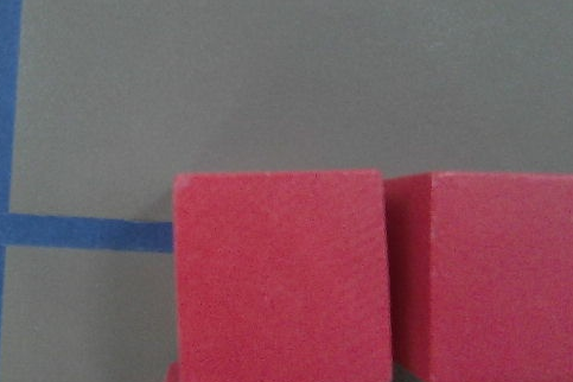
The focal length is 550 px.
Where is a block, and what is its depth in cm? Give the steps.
Pixel: (281, 256)
Opposite edges: (177, 283), (387, 277)
Apparent size = √((387 − 177)² + (283 − 277)²) = 210 px
Real size ≈ 4.8 cm
Depth = focal length × real size / apparent size = 550 × 4.8 / 210 = 12.6 cm
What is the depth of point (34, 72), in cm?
17.6
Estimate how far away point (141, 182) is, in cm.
17.7
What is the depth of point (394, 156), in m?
0.180
